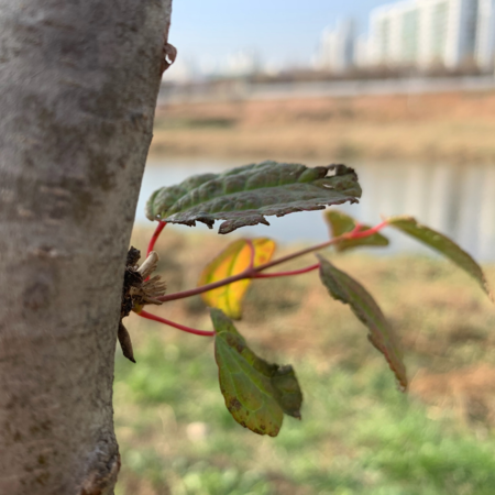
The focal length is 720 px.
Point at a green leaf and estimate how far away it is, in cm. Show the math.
Pixel: (253, 194)
Edge pixels: (145, 207), (356, 180)
Size in pixels = √((356 − 145)² + (207 − 180)²) = 213 px
Real size ≈ 5.0 cm
Distance = focal length × real size / size in pixels = 720 × 5.0 / 213 = 16.9 cm
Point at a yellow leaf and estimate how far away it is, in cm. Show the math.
Pixel: (233, 267)
Edge pixels: (212, 307), (260, 238)
Size in pixels = √((260 − 212)² + (307 − 238)²) = 84 px
Real size ≈ 2.7 cm
Distance = focal length × real size / size in pixels = 720 × 2.7 / 84 = 23.1 cm
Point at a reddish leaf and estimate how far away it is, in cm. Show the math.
Pixel: (365, 316)
Edge pixels: (318, 255), (407, 385)
Size in pixels = √((407 − 318)² + (385 − 255)²) = 158 px
Real size ≈ 3.9 cm
Distance = focal length × real size / size in pixels = 720 × 3.9 / 158 = 17.8 cm
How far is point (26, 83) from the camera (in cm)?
11.8
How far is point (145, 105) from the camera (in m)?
0.125
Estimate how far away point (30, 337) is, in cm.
11.9
